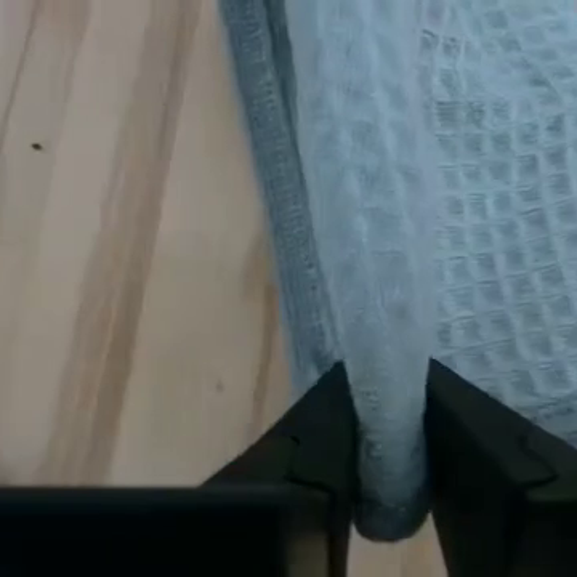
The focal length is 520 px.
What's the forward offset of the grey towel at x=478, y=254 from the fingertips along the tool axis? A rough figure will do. 2 cm.
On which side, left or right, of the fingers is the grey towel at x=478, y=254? Right.
